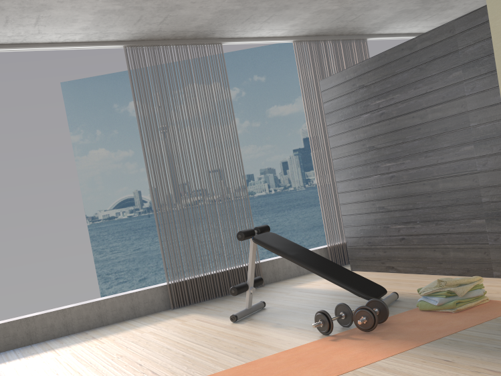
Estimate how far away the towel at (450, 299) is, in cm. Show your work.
Edges: (418, 302), (484, 293)
Actual size ~ 47.5 cm
Size in the image = sqrt((484 - 418)**2 + (302 - 293)**2) = 67 px
Focal length ~ 590 px
Depth = focal length * actual size / size in the image = 590 * 47.5 / 67 = 418.3 cm
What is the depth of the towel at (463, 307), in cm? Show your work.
Edges: (424, 310), (486, 296)
Actual size ~ 45.4 cm
Size in the image = sqrt((486 - 424)**2 + (310 - 296)**2) = 64 px
Depth = focal length * actual size / size in the image = 590 * 45.4 / 64 = 418.5 cm
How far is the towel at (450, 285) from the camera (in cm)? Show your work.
Edges: (423, 286), (481, 284)
Actual size ~ 40.8 cm
Size in the image = sqrt((481 - 423)**2 + (286 - 284)**2) = 58 px
Depth = focal length * actual size / size in the image = 590 * 40.8 / 58 = 415.0 cm
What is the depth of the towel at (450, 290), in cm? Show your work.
Edges: (419, 294), (484, 287)
Actual size ~ 46.5 cm
Size in the image = sqrt((484 - 419)**2 + (294 - 287)**2) = 65 px
Depth = focal length * actual size / size in the image = 590 * 46.5 / 65 = 422.1 cm
